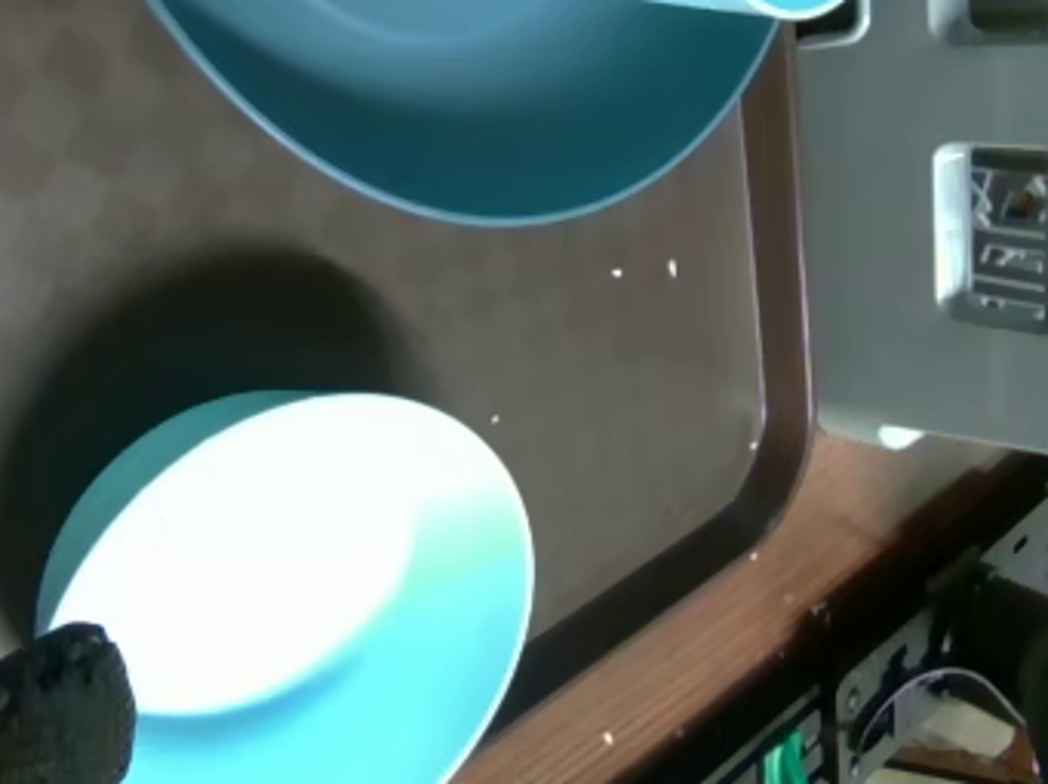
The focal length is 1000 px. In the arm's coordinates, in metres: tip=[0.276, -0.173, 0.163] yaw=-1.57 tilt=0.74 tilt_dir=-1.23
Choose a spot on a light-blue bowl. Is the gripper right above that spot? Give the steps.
Light-blue bowl: at (271, 782)
Where the gripper would land: (64, 334)
Gap right in the image ≈ 0.032 m
Gap up in the image ≈ -0.120 m
Image right, in the arm's axes = (cos(yaw), sin(yaw)) = (cos(-1.57), sin(-1.57)) = (0.001, -1.000)
Image up, in the arm's axes = (-sin(yaw), cos(yaw)) = (1.000, 0.001)
Move = gap right * image right + gap up * image up = 0.032 * (0.001, -1.000) + (-0.120) * (1.000, 0.001) = (-0.120, -0.032) m
Target = tip + move = (0.276, -0.173) + (-0.120, -0.032) = (0.156, -0.205) m
Distance to move = sqrt((-0.120)^2 + (-0.032)^2) = 0.124 m
Lined up (within 0.02 m)? 0.124 >= 0.02, so no
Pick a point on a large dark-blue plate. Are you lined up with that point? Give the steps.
Large dark-blue plate: at (490, 96)
Where the gripper would land: (64, 334)
Gap right in the image ≈ 0.111 m
Gap up in the image ≈ 0.051 m
Image right, in the arm's axes = (cos(yaw), sin(yaw)) = (cos(-1.57), sin(-1.57)) = (0.001, -1.000)
Image up, in the arm's axes = (-sin(yaw), cos(yaw)) = (1.000, 0.001)
Move = gap right * image right + gap up * image up = 0.111 * (0.001, -1.000) + 0.051 * (1.000, 0.001) = (0.051, -0.111) m
Target = tip + move = (0.276, -0.173) + (0.051, -0.111) = (0.327, -0.284) m
Distance to move = sqrt(0.051^2 + (-0.111)^2) = 0.122 m
Lined up (within 0.02 m)? 0.122 >= 0.02, so no
